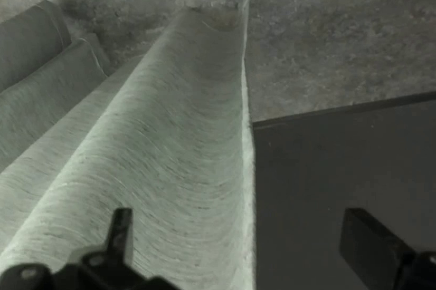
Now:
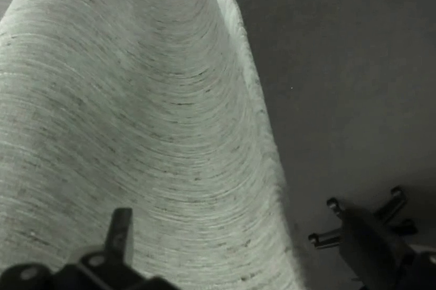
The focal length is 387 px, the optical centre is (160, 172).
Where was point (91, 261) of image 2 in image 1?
on the gripper
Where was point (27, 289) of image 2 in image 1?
on the gripper
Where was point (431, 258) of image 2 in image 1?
on the gripper
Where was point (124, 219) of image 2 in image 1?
on the gripper
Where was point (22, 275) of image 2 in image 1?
on the gripper
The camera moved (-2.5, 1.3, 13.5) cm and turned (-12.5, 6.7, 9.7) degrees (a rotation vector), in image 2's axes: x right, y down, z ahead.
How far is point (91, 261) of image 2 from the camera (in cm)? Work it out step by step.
Match in image 1: it moves with the camera, so can't triangulate
Depth ≈ 11.4 cm
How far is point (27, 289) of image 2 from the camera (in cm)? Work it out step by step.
Match in image 1: it moves with the camera, so can't triangulate
Depth ≈ 10.1 cm
